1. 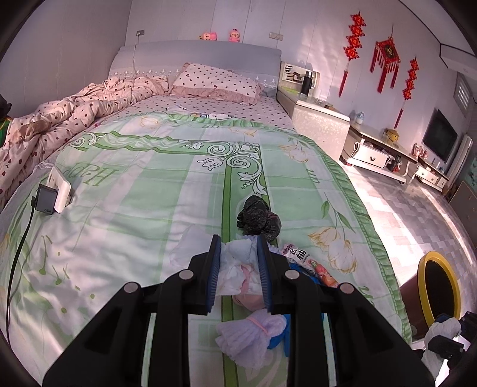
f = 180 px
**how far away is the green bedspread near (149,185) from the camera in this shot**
It's 385 mm away.

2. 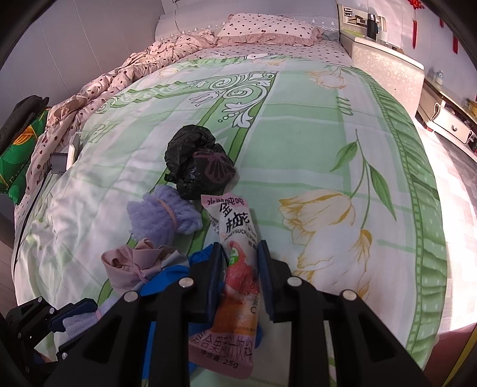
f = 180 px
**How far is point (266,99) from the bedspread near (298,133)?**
I get 121 mm.

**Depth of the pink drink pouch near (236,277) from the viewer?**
Its depth is about 97 mm.

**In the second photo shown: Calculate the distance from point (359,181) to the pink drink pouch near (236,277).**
Somewhere around 151 mm.

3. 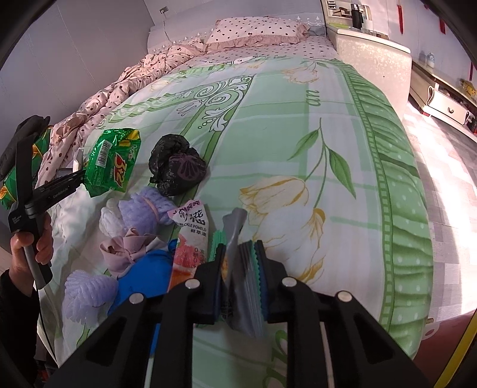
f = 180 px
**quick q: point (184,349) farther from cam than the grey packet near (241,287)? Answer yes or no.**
no

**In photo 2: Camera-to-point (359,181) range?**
156 mm or so.

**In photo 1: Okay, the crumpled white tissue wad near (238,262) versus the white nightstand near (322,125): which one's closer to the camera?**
Pretty sure it's the crumpled white tissue wad.

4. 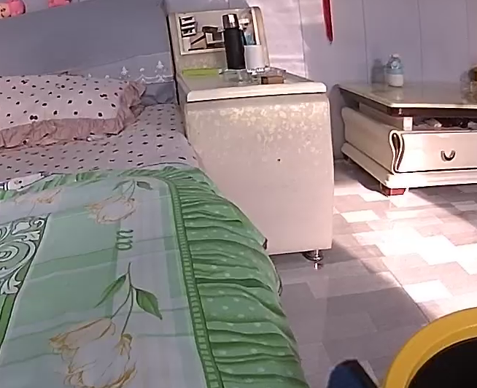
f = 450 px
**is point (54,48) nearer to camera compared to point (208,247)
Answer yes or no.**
no

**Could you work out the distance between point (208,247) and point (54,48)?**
Straight line: 1806 mm.

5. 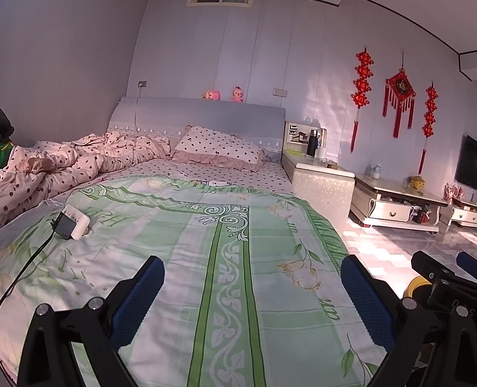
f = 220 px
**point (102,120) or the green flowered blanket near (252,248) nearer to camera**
The nearer one is the green flowered blanket near (252,248).

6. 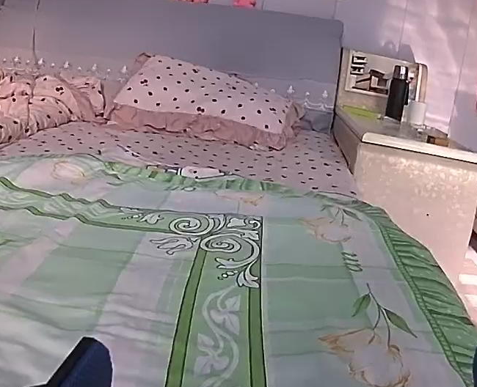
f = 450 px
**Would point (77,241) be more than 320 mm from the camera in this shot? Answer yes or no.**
yes

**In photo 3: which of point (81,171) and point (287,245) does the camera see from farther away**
Point (81,171), it's more distant.

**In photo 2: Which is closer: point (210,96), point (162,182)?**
That would be point (162,182).

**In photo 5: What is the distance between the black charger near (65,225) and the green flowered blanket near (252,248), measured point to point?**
That's roughly 545 mm.

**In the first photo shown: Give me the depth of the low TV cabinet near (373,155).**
Looks like 1720 mm.

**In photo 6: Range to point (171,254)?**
Depth: 689 mm.

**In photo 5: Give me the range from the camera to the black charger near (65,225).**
It's 477 mm away.

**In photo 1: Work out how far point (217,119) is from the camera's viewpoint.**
Point (217,119) sits about 919 mm away.

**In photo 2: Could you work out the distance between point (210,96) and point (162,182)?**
Around 241 mm, point to point.

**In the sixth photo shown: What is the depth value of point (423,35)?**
That's 2338 mm.

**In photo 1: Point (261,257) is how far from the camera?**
Approximately 103 mm.

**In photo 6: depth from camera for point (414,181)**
Maybe 1411 mm.

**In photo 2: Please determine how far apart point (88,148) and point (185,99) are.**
They're about 300 mm apart.

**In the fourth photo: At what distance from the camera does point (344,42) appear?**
Estimated at 2508 mm.

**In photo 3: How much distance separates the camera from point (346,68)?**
Around 313 mm.

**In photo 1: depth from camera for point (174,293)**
Its depth is about 67 mm.

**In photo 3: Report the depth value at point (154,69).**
Its depth is about 1068 mm.

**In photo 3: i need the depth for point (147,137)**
362 mm from the camera.

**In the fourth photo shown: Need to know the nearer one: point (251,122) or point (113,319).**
Point (113,319), it seems.

